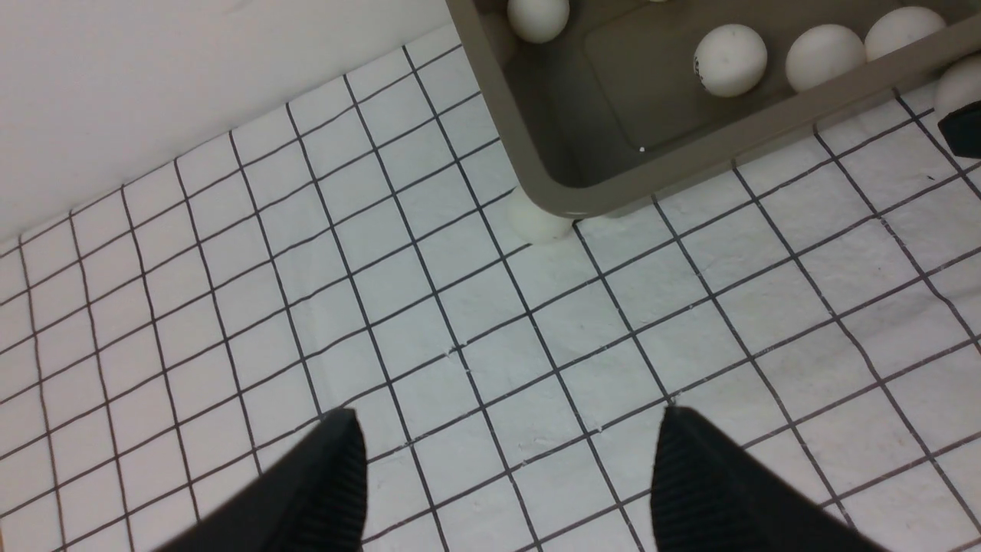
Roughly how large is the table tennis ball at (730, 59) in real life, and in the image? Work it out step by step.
Physical span ~ 4.0 cm
Opposite edges: (713, 29), (748, 90)
Apparent span = sqrt((748 - 713)**2 + (90 - 29)**2) = 70 px
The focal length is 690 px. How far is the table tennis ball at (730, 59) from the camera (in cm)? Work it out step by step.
Distance = focal length * physical span / apparent span = 690 * 4.0 / 70 = 39.4 cm
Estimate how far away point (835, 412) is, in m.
0.35
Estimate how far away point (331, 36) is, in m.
0.47
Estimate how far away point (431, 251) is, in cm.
43.8
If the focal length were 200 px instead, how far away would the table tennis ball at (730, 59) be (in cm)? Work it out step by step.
Distance = focal length * physical span / apparent span = 200 * 4.0 / 70 = 11.4 cm
